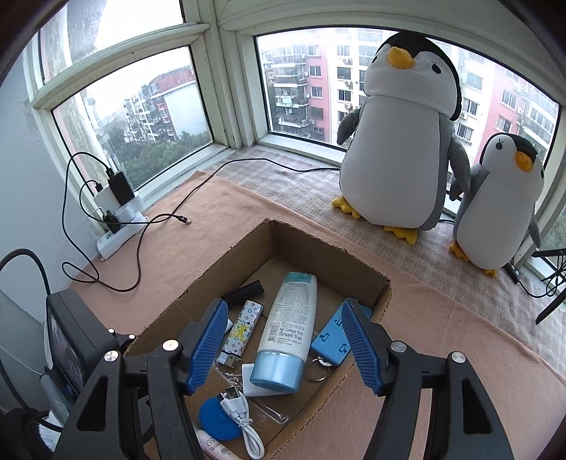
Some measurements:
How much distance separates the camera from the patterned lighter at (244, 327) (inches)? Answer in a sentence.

That's 9.0 in.

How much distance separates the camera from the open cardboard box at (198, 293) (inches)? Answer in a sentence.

That's 8.8 in.

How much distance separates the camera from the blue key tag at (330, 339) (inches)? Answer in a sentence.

That's 8.2 in.

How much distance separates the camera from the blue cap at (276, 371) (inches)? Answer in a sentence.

That's 6.2 in.

